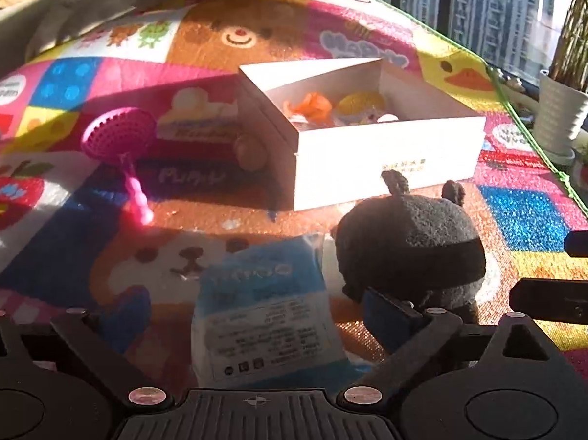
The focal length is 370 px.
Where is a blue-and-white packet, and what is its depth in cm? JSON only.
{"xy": [266, 312], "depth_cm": 15.7}
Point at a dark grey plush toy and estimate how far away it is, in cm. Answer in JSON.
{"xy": [413, 246], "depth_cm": 13.7}
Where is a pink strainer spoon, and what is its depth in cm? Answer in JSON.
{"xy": [122, 143], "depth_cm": 35.5}
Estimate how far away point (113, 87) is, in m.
0.471
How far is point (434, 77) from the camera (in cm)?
51.0
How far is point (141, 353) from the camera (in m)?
0.186
